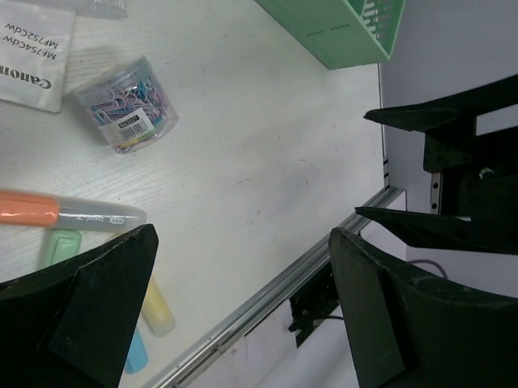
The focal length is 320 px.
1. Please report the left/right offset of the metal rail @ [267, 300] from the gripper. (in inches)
Looks like 1.0 in right.
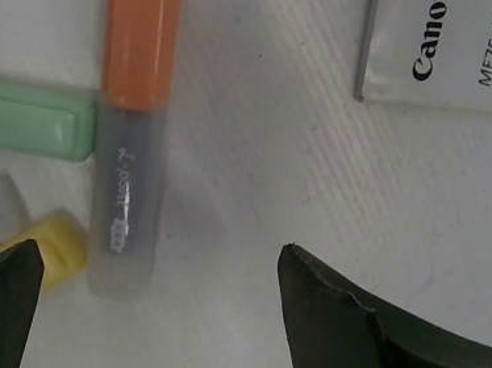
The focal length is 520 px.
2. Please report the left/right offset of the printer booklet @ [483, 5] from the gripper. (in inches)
Looks like 3.9 in right.
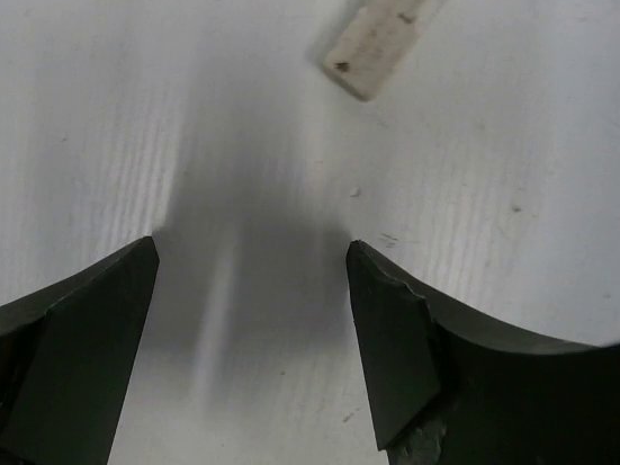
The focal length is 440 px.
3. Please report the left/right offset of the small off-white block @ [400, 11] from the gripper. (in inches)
Looks like 1.9 in right.
